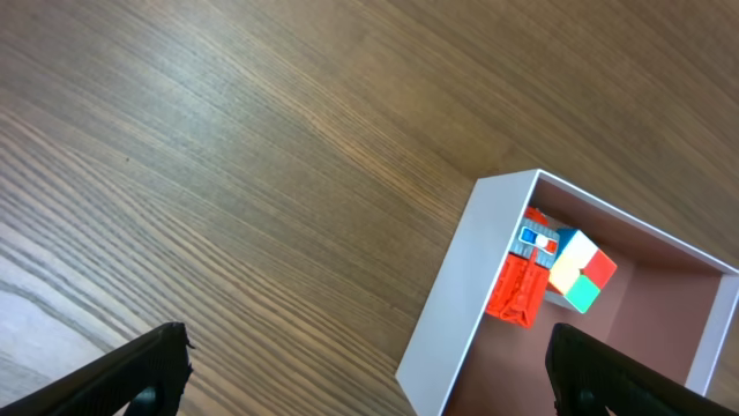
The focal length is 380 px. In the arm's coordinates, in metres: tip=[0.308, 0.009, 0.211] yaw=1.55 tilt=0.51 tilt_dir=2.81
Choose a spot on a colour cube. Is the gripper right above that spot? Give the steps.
Colour cube: pixel (583, 269)
Going straight down, the gripper lands at: (322, 256)
Error right in the image ~ 0.208 m
Error up in the image ~ -0.008 m
Image right, in the arm's axes = (cos(yaw), sin(yaw)) = (cos(1.55), sin(1.55)) = (0.021, 1.000)
Image up, in the arm's axes = (-sin(yaw), cos(yaw)) = (-1.000, 0.021)
Move = error right * image right + error up * image up = 0.208 * (0.021, 1.000) + (-0.008) * (-1.000, 0.021) = (0.012, 0.208) m
New position = tip + move = (0.308, 0.009) + (0.012, 0.208) = (0.320, 0.217) m
Length of the move = sqrt(0.012**2 + 0.208**2) = 0.208 m
Lined up (within 0.02 m)? 0.208 >= 0.02, so no
